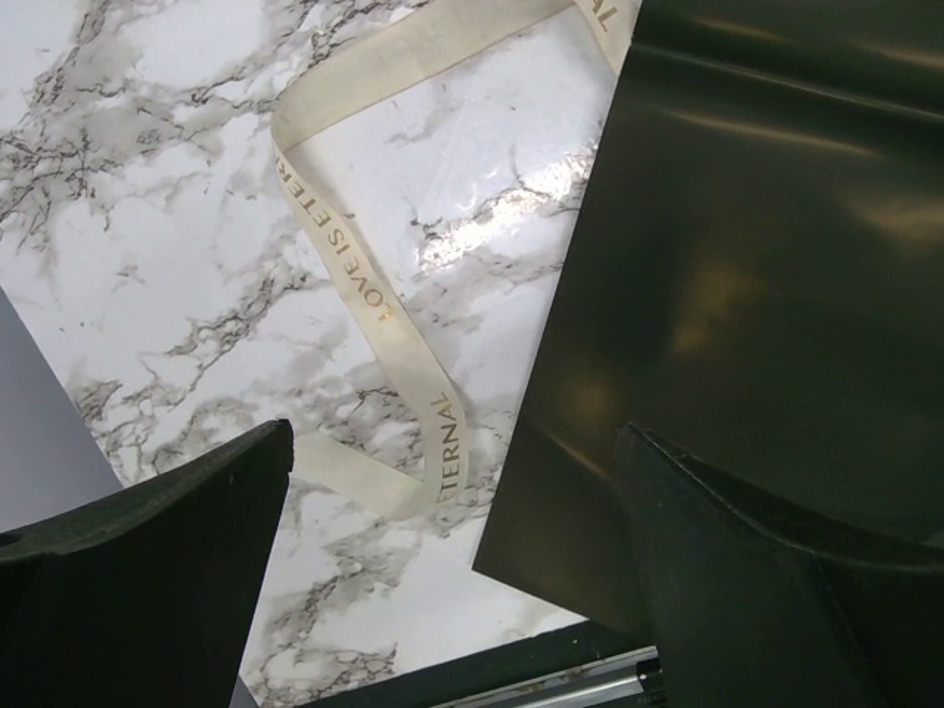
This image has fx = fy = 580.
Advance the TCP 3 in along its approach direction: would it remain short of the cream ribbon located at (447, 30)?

Yes

